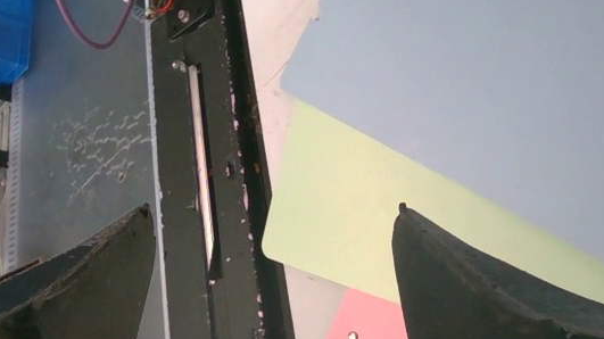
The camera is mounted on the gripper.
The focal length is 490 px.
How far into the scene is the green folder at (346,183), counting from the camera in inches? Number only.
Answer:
14.9
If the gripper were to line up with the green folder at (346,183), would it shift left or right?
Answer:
right
